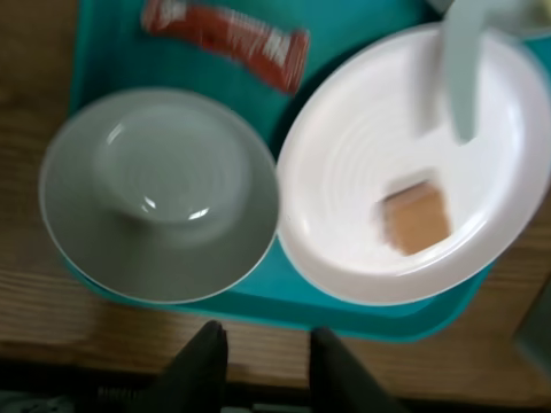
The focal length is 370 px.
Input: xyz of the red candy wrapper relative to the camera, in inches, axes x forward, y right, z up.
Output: (7.7, 0.0, 3.2)
